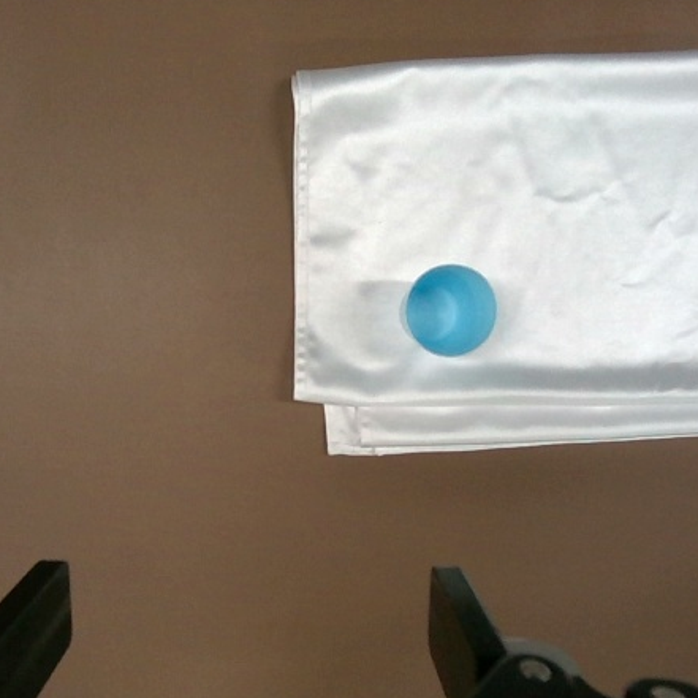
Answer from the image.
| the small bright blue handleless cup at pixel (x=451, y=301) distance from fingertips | 421 mm |
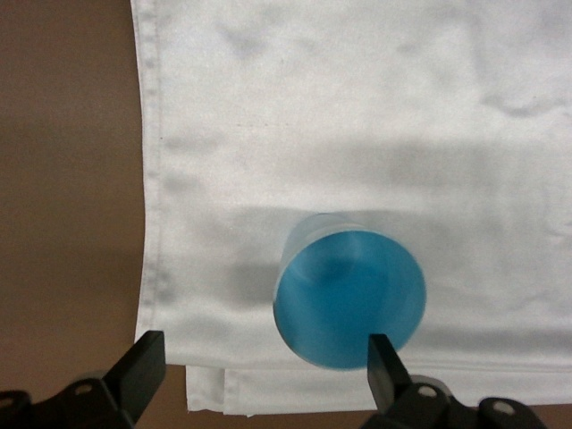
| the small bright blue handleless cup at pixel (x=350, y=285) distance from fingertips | 97 mm |
